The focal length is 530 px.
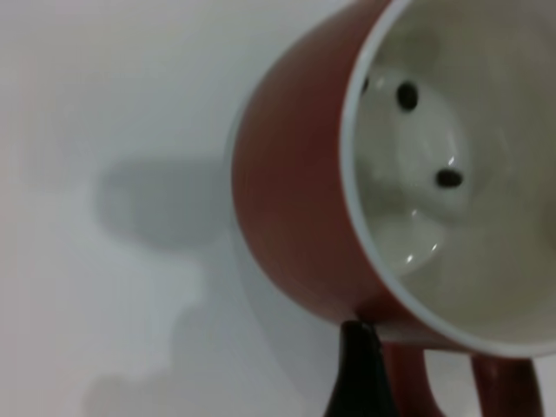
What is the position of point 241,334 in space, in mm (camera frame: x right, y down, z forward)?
(-11, 43, 184)

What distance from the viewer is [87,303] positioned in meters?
0.171

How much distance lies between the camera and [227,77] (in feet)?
0.598

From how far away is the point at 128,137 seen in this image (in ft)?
0.570

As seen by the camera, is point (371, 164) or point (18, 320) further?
point (371, 164)

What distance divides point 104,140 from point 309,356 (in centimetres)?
10.3

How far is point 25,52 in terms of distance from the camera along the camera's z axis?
0.165m

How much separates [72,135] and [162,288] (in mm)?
57

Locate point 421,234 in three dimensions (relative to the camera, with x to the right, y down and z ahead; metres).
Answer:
(0.055, 0.008, 0.197)

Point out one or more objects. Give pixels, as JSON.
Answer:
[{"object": "cup", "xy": [294, 200]}]

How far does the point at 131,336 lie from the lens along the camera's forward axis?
175 mm

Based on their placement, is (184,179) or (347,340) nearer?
(347,340)

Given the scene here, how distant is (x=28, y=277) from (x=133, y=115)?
61 mm

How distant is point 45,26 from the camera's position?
0.548 ft

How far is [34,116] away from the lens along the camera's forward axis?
166 mm

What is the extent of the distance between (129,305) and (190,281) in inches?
0.82

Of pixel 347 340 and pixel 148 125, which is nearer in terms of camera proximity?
pixel 347 340

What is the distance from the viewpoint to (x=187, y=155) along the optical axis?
0.178m
